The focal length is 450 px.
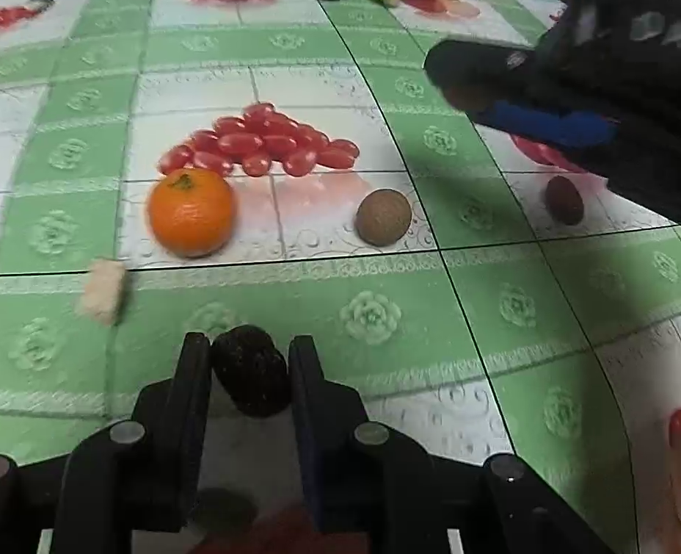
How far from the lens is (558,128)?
0.444ft

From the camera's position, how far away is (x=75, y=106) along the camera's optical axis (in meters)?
0.207

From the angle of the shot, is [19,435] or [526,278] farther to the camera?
[526,278]

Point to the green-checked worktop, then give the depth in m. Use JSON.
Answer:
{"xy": [401, 314], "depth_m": 0.175}

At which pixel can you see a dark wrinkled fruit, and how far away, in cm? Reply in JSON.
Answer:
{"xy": [252, 380], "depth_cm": 11.7}

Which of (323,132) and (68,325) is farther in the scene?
(323,132)

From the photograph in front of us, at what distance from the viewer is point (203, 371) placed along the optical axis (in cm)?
10.1

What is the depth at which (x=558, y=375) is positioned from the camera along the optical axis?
0.565 ft

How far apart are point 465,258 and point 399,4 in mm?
268

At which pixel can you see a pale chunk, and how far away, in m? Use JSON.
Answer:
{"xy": [102, 292], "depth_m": 0.139}

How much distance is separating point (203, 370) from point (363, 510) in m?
0.050

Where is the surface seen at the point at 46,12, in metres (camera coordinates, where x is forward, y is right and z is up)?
(0.267, -0.235, 0.218)

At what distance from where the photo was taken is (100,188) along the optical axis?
180 millimetres

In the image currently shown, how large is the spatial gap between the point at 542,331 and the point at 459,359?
45mm

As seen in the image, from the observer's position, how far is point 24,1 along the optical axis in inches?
10.95

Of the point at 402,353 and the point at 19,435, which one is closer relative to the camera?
the point at 19,435

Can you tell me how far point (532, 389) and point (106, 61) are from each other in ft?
0.970

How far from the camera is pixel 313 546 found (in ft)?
0.401

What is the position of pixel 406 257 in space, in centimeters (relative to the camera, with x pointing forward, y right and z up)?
(19.1, 2.8, 0.8)

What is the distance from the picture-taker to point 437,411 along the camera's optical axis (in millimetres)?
156
